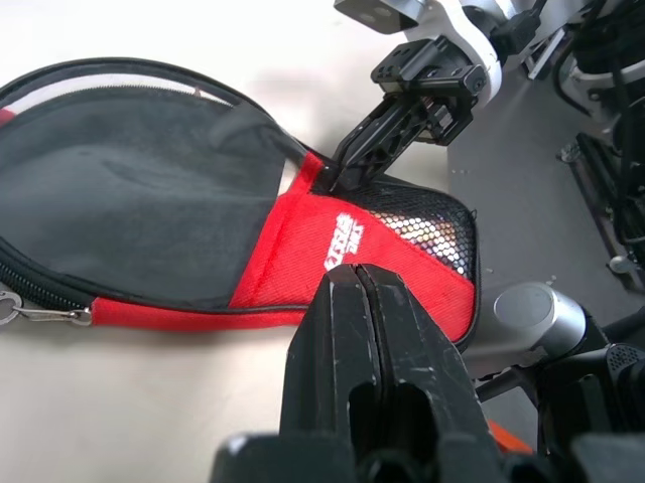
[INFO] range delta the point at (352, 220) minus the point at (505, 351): -99 mm
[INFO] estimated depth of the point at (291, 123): 294 mm
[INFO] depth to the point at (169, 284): 179 mm
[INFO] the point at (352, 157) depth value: 226 mm
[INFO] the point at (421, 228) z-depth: 232 mm
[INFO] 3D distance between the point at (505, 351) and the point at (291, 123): 240 mm
